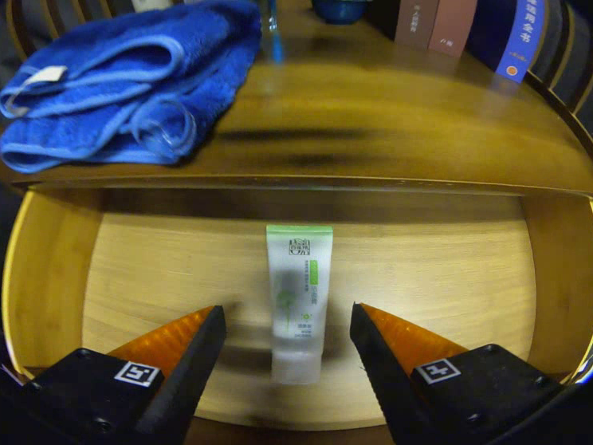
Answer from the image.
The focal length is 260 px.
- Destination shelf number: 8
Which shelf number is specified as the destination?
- The specified destination is shelf number 8.
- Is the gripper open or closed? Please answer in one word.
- Open
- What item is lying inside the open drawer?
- A squeeze tube
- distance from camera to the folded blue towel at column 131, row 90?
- The camera sees the folded blue towel at column 131, row 90 at a depth of 9.0 cm.
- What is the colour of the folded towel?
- The folded towel is blue.
